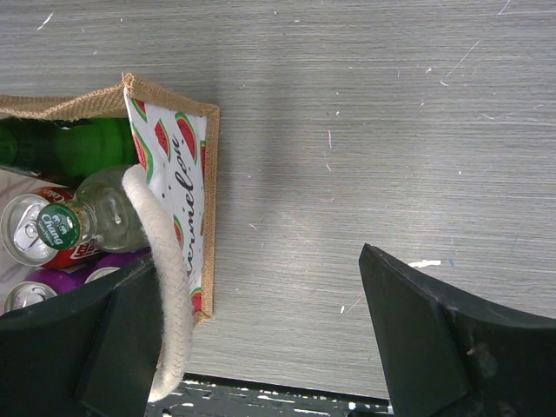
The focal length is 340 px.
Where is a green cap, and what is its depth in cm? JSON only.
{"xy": [58, 229], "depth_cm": 18.8}
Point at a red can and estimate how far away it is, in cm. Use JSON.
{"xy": [26, 248], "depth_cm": 25.5}
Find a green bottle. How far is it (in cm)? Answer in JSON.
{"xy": [58, 152], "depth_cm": 22.7}
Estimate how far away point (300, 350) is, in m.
0.362
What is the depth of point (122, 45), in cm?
33.6
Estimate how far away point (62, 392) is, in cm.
7.1
